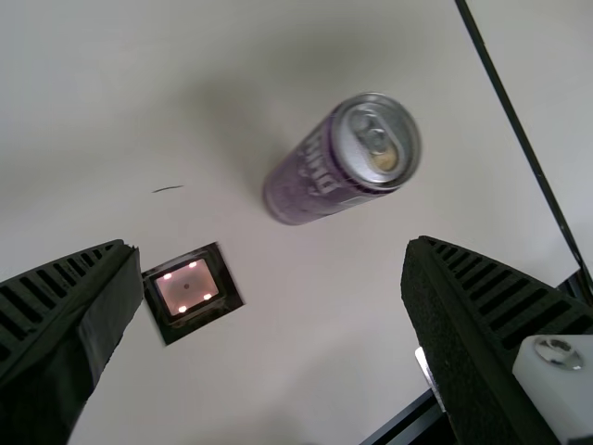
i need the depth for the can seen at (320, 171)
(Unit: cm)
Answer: Depth: 21.6 cm.
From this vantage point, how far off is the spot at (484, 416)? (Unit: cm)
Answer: It's about 6.7 cm away.
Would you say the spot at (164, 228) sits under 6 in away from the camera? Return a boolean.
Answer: false
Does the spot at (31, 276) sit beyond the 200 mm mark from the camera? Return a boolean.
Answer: false
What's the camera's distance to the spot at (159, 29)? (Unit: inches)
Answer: Roughly 12.3 in.
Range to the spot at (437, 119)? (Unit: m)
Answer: It's 0.406 m away.
